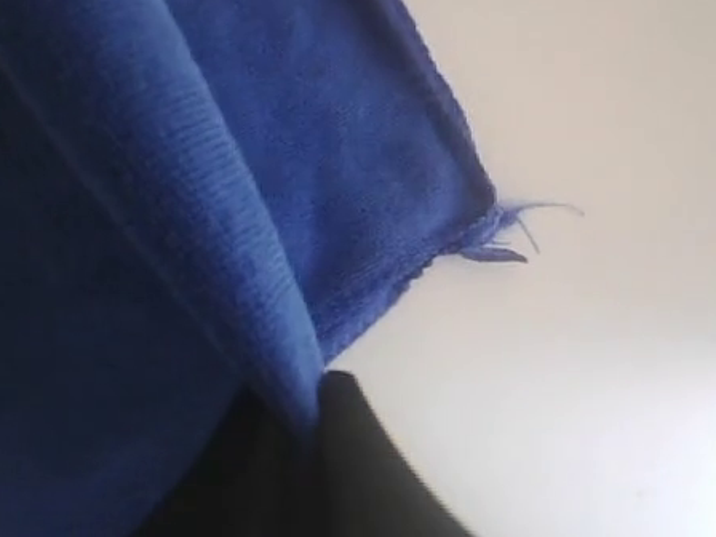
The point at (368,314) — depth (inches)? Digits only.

8.6

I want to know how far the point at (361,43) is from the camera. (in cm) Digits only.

21.9

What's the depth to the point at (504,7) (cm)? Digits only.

26.2

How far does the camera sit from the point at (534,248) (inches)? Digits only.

10.1

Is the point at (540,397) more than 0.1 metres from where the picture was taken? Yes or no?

yes

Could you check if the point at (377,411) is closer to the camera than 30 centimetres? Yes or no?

yes

